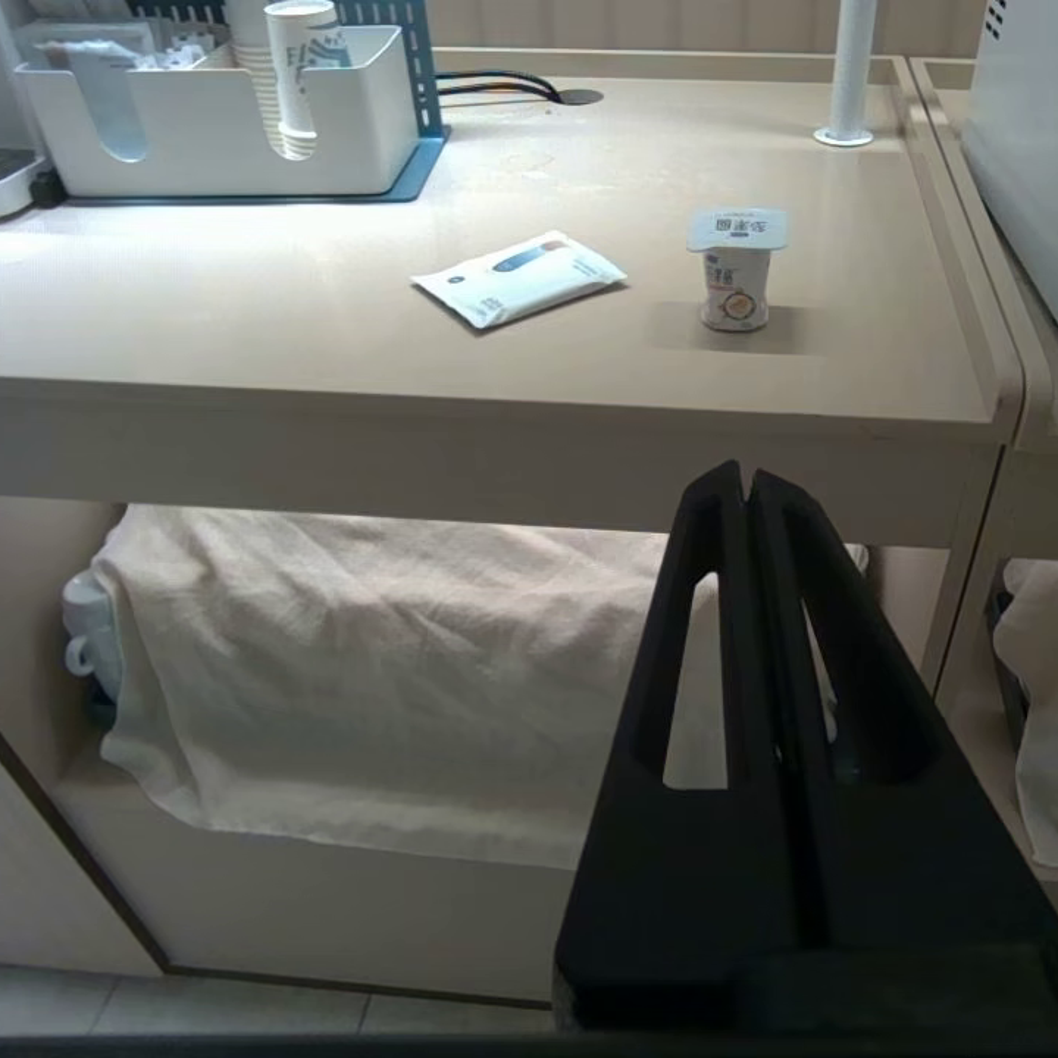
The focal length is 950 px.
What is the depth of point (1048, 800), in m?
0.903
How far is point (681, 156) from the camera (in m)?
0.884
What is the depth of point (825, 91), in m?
1.036
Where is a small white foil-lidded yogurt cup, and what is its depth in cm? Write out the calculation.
Position in the image: (738, 237)
Endpoints: (731, 331), (739, 208)
Size in pixels = sqrt((739 - 731)^2 + (331 - 208)^2) = 123 px
Actual size: about 7.9 cm
Depth = focal length * actual size / size in pixels = 950 * 7.9 / 123 = 61.0 cm
